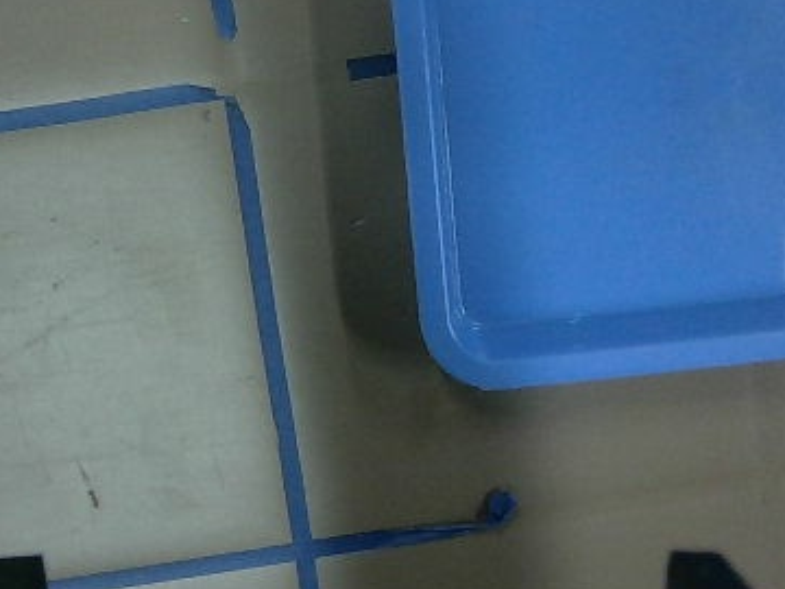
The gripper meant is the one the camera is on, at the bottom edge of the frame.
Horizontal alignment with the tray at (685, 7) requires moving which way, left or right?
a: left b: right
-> b
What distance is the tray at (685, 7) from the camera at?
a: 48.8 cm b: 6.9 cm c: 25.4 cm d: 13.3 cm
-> a
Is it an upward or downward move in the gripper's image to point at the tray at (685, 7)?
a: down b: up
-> b
